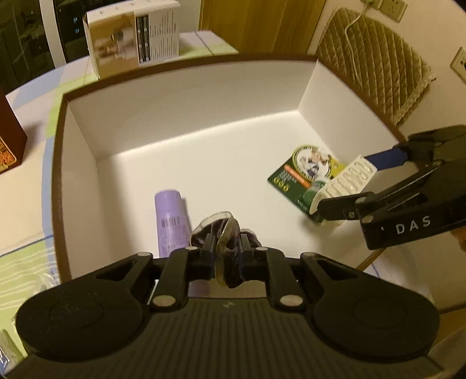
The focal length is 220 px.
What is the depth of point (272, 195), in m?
0.27
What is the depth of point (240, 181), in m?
0.27
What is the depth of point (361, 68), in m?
0.54
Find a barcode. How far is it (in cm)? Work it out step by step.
Pixel: (170, 221)
Edges: (160, 223), (180, 220)
Size in pixels = sqrt((180 - 160)^2 + (223 - 220)^2) = 20 px
Physical size: about 2.0 cm
Distance from the camera = focal length * physical size / size in pixels = 220 * 2.0 / 20 = 22.0 cm
